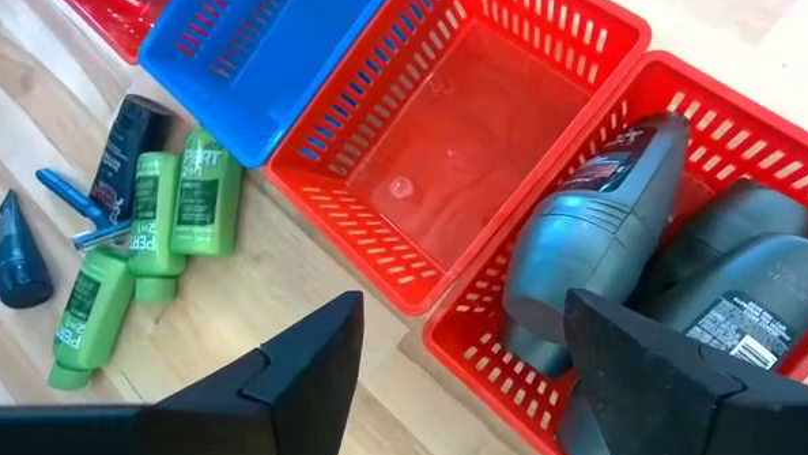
Input: In its own camera frame, must the tool tip rise or drop to point straight at the outer red tray at pixel (761, 146)?
Output: Up.
Input: Where's the blue stick at pixel (67, 187) relative to the claw, left or right?
Output: Left.
Input: How far back from the lens is the outer red tray at pixel (761, 146)? No need to be exact.
Output: 17 centimetres.
Input: The blue stick at pixel (67, 187) — how far ahead of the fingertips along the approach axis? No need to be exact.
Output: 22 centimetres.
